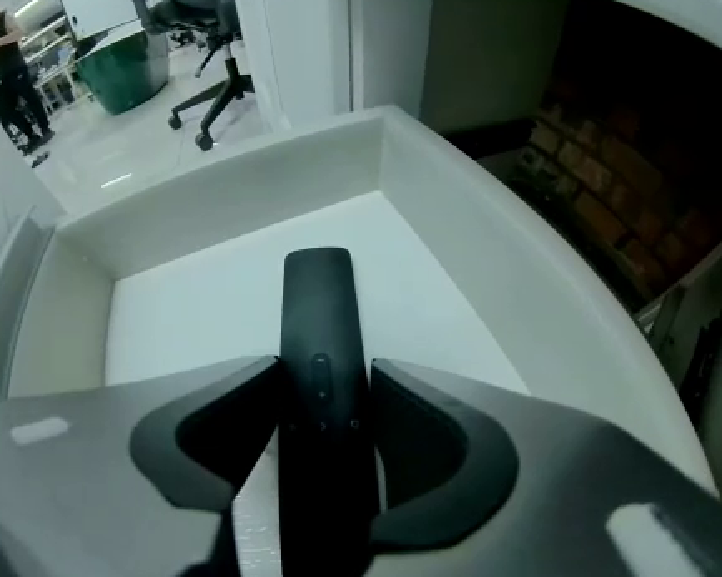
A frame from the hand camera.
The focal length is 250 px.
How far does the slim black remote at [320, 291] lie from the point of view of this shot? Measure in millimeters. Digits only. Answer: 127
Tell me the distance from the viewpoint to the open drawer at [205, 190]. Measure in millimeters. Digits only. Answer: 114
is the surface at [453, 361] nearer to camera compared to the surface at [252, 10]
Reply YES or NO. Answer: YES
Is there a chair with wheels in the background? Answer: Yes, a dark chair with wheels stands on the floor in the background.
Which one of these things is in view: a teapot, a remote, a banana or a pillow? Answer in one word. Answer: Remote
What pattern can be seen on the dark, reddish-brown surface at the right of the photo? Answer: It has a brick pattern.
